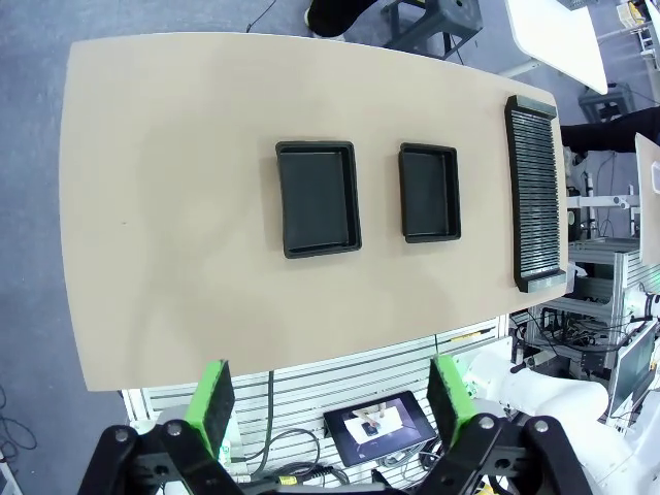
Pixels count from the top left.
What is the distance between the camera and the point at (91,58)? [metres] A rough figure will do. Number only.

0.47

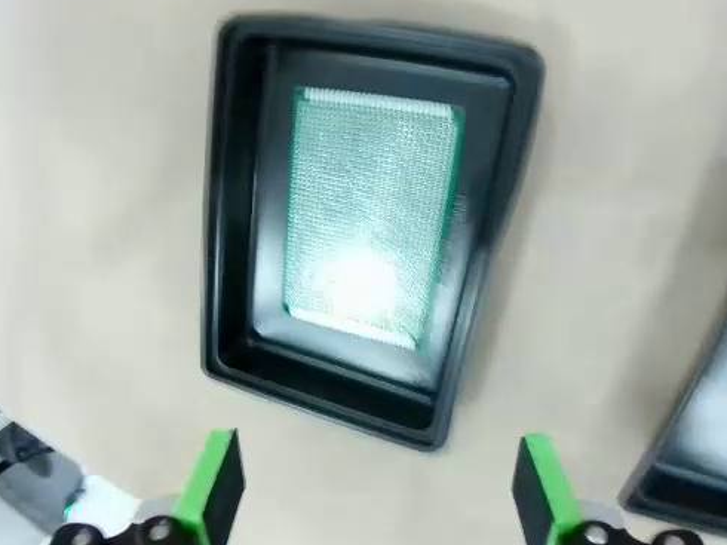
What is the distance between the camera and the point at (367,449)? [metres] A rough figure will do. Number only.

0.30

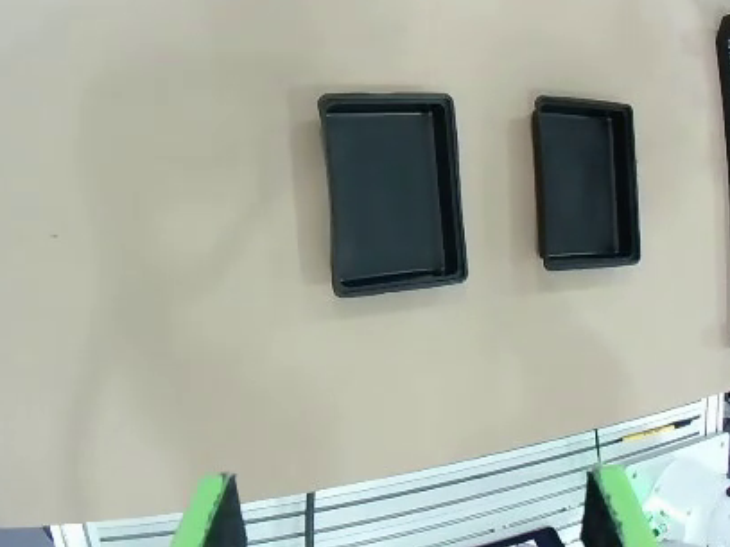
What is the distance between the camera and the point at (417,393)? [metres] A rough figure will do. Number only.

0.66

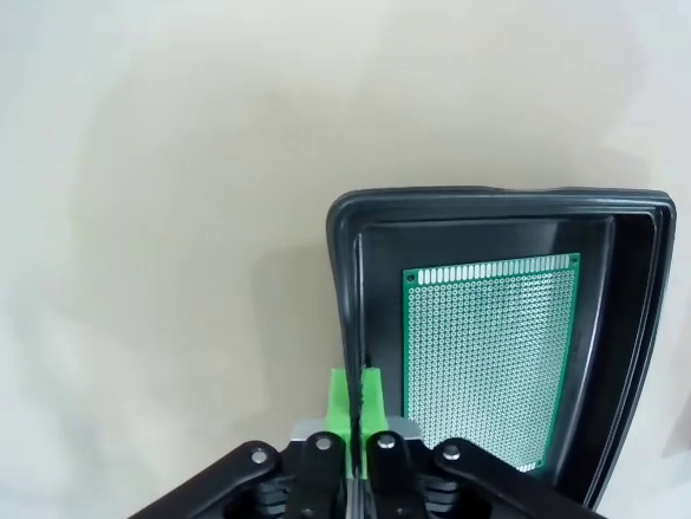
What is the distance between the camera and the point at (362,46)? [metres] A rough figure will do. Number only.

0.14

